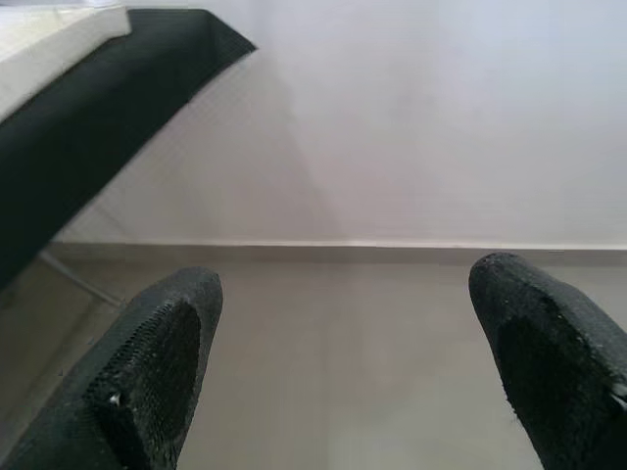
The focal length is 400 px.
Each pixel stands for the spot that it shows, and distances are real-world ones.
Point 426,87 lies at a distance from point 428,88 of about 0.2 inches.
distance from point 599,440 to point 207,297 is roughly 3.0 inches
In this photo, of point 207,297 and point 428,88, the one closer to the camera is point 207,297.
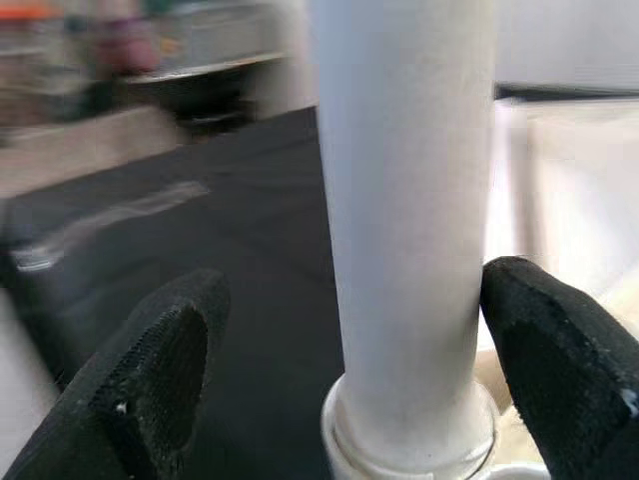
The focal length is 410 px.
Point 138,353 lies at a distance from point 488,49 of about 3.0 inches.
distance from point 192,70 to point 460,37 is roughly 37.9 inches
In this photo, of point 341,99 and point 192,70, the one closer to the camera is point 341,99.
